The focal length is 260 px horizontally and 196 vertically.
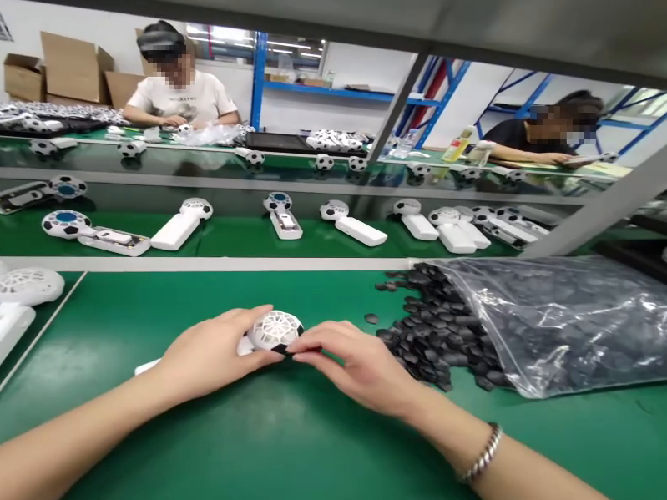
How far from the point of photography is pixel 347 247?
1.970 feet

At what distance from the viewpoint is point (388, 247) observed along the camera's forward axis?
62.8cm

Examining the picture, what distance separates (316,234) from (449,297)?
302 mm

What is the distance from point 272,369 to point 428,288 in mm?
299

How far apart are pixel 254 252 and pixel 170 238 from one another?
6.24 inches

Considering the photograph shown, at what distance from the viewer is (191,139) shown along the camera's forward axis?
0.94 m

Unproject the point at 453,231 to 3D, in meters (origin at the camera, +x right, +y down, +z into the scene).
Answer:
(0.259, -0.057, 0.658)

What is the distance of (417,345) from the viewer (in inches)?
14.44

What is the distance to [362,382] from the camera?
0.23 m

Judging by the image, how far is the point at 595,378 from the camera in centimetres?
37.0

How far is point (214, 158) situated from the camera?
1056 mm

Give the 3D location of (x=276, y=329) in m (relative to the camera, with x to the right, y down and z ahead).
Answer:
(-0.062, 0.112, 0.275)

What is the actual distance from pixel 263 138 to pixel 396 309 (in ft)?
4.05

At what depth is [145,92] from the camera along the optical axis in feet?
3.25

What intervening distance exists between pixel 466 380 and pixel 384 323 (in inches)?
4.47

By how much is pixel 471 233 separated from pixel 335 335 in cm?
53.9

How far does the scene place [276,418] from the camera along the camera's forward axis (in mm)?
254

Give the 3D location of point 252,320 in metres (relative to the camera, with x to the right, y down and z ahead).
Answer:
(-0.083, 0.096, 0.261)
